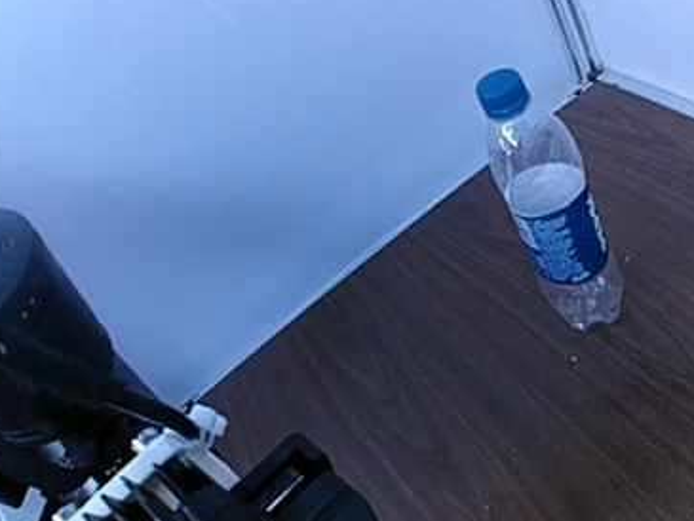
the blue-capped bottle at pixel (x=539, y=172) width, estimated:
5.5 centimeters
